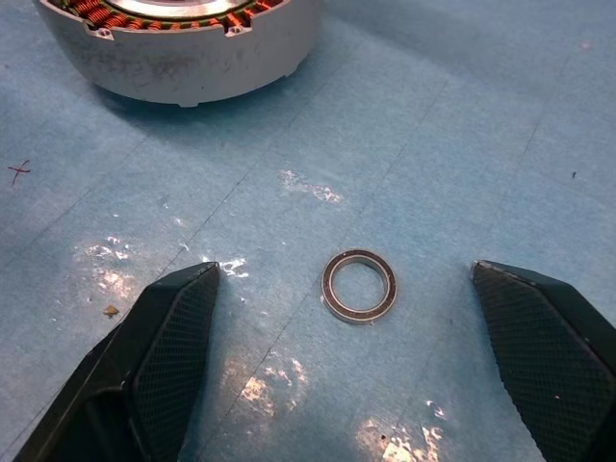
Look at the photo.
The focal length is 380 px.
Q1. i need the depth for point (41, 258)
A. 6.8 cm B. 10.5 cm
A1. B. 10.5 cm

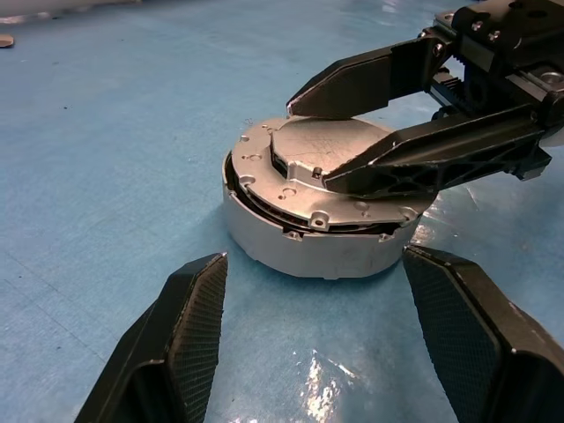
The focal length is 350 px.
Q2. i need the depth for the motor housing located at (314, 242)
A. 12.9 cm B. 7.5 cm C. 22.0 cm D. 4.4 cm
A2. A. 12.9 cm

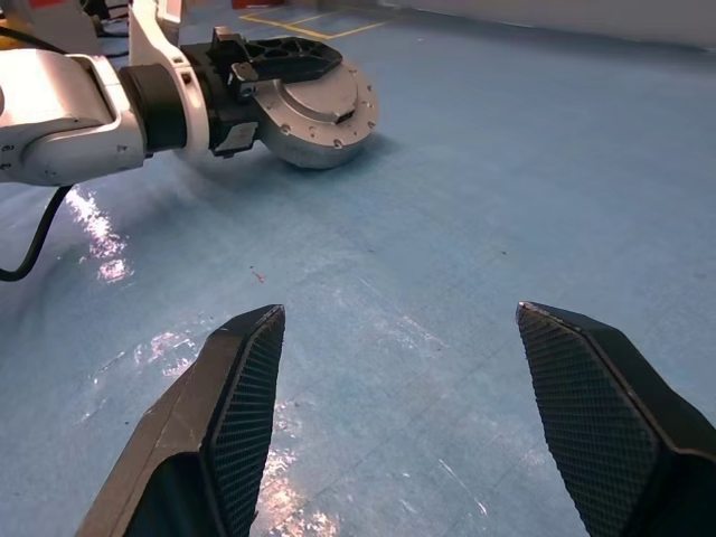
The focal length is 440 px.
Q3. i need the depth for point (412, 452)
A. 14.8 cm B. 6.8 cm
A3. A. 14.8 cm

